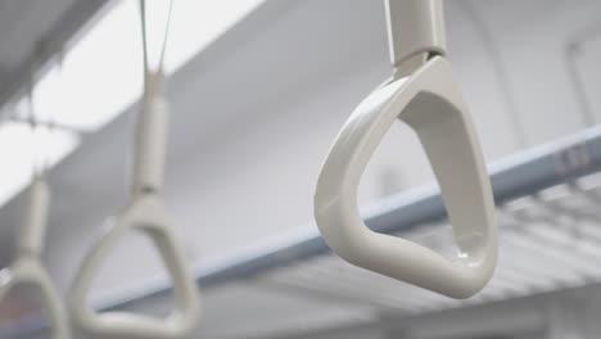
1. Is the triangular plastic grip located at (448, 167)'s width under 0.06 m? (Y/N)
N.
2. What is the distance between the camera and the triangular plastic grip located at (448, 167), in m? Tell me briefly.
Around 0.575 m.
